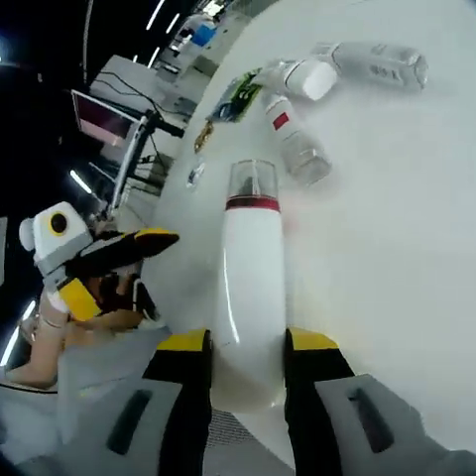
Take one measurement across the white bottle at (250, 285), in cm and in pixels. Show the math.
True span ≈ 3.6 cm
Endpoints: (216, 285), (285, 285)
Span in the image = 285 - 216 = 69 px
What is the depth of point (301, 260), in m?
0.14
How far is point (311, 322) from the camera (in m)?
0.12
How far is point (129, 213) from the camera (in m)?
1.60
